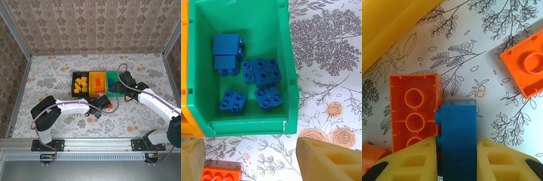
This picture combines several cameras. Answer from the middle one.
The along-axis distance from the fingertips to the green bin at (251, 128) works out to 83mm.
